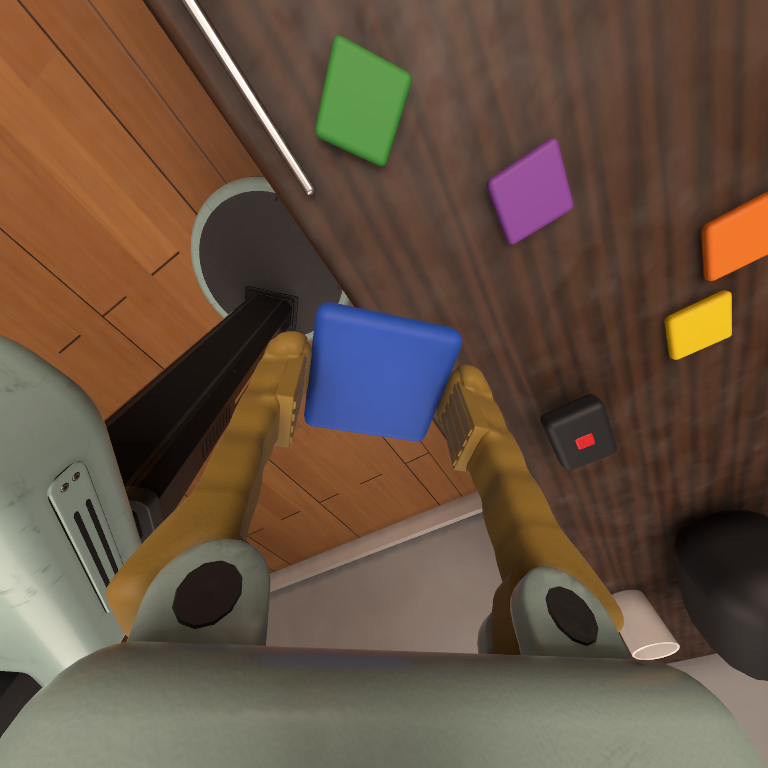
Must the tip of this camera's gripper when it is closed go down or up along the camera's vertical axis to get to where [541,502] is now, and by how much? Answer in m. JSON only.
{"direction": "down", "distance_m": 0.034}

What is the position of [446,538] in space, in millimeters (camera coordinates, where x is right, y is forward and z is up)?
(320, 1585, -791)

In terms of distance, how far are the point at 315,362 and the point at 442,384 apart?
0.054m

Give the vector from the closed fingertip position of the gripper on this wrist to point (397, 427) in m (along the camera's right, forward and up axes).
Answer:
(0.009, 0.009, -0.022)

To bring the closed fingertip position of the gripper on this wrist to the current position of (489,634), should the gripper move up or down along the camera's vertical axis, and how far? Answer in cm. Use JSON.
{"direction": "down", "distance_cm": 5.7}

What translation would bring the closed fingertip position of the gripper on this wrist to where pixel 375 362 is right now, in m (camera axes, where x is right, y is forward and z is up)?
(-0.001, -0.010, 0.007)

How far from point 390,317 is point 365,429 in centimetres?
5.4

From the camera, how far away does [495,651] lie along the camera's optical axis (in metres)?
0.064

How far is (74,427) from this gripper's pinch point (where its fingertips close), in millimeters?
161

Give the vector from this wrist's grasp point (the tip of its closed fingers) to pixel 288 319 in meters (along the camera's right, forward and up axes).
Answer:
(-0.252, 0.691, 0.170)

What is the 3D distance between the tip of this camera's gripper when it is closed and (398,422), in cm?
2.3

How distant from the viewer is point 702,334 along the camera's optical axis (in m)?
0.339

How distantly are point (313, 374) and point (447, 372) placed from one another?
0.056 m

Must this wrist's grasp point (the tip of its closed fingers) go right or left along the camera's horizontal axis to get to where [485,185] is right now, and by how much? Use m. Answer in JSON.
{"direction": "right", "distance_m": 0.091}

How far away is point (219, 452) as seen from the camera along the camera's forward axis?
0.073m

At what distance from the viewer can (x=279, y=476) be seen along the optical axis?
1.512 meters

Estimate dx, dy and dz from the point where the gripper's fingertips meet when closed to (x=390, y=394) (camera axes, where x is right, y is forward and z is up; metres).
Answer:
(0.005, -0.001, -0.006)

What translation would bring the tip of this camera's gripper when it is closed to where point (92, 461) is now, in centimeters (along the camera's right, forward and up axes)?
(-16.0, 3.6, -4.5)

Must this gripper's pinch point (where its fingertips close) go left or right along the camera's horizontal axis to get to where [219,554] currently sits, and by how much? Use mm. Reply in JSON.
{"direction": "left", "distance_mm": 26}

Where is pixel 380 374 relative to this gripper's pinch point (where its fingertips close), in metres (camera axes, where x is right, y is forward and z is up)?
(0.001, -0.007, 0.002)
